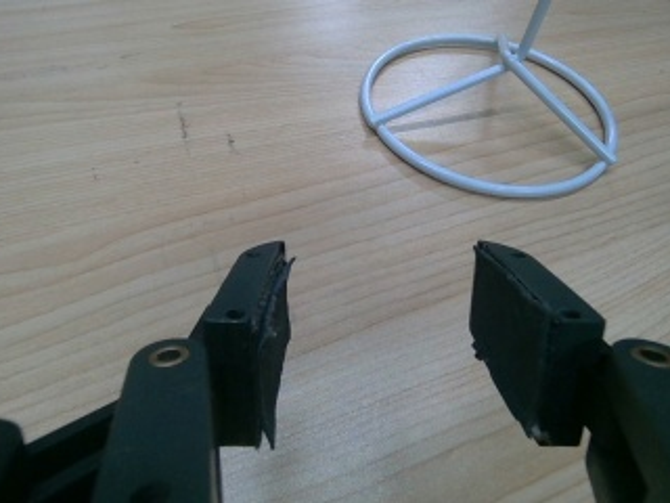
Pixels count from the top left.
Is the spot at pixel 250,376 out past 3 cm from the camera? Return a boolean. True
Is the spot at pixel 373,70 out past 47 cm from the camera? Return a boolean. False
Is the spot at pixel 153,19 out past 50 cm from the camera? Return a boolean. False
